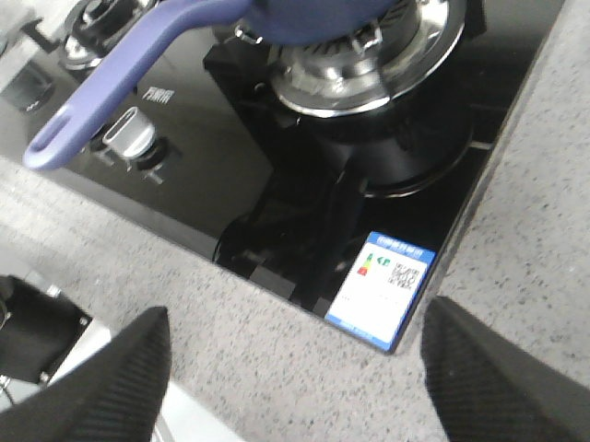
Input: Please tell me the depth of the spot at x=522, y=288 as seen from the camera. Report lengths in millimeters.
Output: Its depth is about 257 mm.
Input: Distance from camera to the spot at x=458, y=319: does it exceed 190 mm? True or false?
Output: False.
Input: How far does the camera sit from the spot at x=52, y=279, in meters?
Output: Roughly 0.434 m.
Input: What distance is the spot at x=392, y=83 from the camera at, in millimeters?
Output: Around 359 mm.
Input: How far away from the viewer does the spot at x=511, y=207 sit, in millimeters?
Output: Estimated at 283 mm.
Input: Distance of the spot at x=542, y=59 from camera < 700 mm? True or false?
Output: True.
